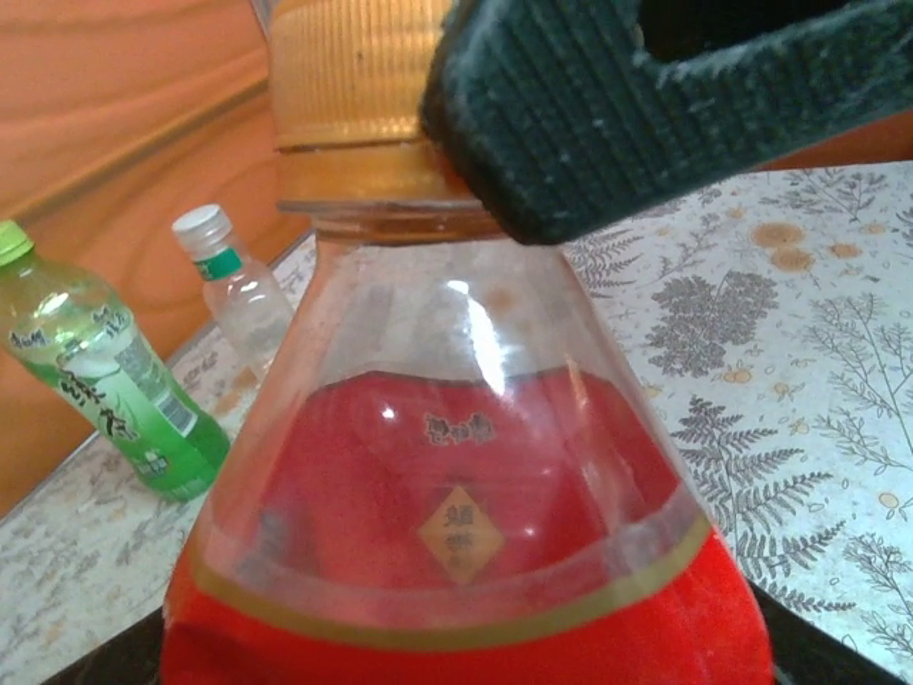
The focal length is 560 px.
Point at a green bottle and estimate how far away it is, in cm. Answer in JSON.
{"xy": [67, 327], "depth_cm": 33.0}
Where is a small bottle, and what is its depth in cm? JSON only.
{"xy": [248, 306], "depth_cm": 44.8}
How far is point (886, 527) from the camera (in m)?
0.269
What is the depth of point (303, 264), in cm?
69.2
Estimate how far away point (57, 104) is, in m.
0.527
